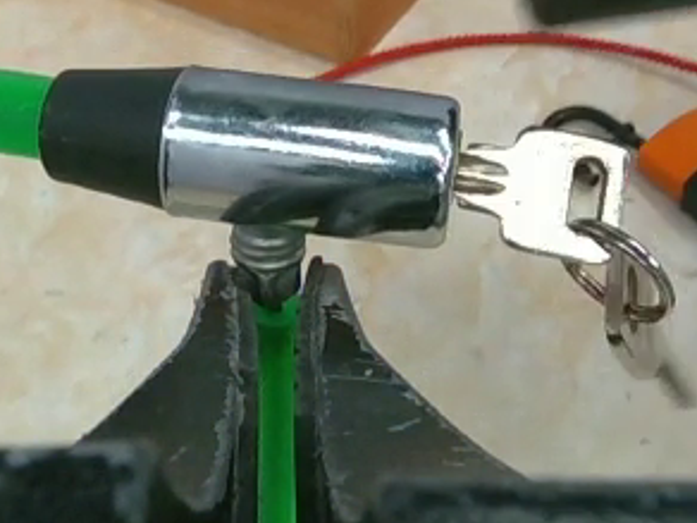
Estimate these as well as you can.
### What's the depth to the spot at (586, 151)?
12.9 centimetres

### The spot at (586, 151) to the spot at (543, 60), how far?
32.0 centimetres

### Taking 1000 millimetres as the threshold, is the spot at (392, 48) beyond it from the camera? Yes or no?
no

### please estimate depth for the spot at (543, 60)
43.3 centimetres

